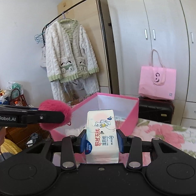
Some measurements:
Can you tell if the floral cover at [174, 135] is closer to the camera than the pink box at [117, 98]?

yes

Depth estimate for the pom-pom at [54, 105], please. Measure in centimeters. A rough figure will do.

17cm, roughly.

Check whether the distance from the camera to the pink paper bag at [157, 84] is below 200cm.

yes

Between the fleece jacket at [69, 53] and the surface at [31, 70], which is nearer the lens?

That's the fleece jacket at [69, 53].

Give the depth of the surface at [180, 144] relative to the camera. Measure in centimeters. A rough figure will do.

Roughly 29cm from the viewpoint.

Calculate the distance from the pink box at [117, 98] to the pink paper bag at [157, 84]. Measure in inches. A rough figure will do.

21in

